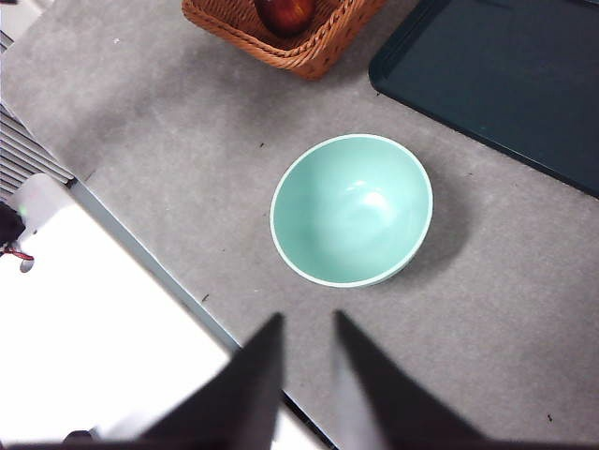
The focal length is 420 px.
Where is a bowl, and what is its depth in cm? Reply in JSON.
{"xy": [353, 207], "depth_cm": 36.1}
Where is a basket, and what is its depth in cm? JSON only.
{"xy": [309, 42], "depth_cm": 36.5}
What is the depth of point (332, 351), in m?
0.327
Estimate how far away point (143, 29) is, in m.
0.552
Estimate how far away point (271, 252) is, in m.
0.376
